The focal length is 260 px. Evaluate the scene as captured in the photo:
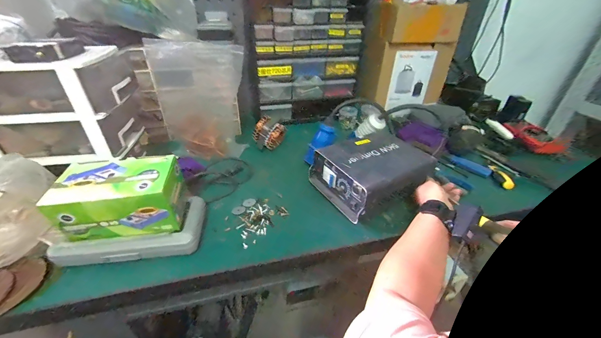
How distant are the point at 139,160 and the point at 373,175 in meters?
0.442

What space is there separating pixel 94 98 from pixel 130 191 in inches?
9.19

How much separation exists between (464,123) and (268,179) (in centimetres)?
72.4

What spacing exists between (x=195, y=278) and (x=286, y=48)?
2.211 ft

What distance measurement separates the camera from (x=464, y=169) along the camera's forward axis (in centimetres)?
74.1

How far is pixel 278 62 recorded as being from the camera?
2.692 ft

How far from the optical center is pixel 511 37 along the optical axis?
44.53 inches

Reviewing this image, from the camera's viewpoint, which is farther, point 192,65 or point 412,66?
point 412,66

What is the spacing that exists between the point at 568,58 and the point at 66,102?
1846mm

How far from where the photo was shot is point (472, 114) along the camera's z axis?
3.166ft

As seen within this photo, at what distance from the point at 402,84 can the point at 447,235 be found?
69.0 cm

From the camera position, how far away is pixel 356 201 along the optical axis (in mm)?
537

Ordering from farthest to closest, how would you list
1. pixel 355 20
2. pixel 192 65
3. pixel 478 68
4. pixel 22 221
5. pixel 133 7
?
pixel 478 68 > pixel 355 20 > pixel 192 65 > pixel 133 7 > pixel 22 221

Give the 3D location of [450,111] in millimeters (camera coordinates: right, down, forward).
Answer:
(543, -209, 940)

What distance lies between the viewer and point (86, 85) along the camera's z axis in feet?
1.572

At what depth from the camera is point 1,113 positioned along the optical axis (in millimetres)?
491

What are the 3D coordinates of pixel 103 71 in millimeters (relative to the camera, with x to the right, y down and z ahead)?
(-388, -193, 512)

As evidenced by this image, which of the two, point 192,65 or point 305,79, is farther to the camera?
point 305,79

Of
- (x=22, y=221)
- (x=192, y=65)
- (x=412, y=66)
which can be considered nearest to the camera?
(x=22, y=221)

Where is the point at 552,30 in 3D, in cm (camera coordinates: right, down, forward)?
(104.7, -57.4, 107.6)

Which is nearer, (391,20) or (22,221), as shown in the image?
(22,221)

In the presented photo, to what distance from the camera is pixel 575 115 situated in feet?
4.639

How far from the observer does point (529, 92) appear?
137.1cm
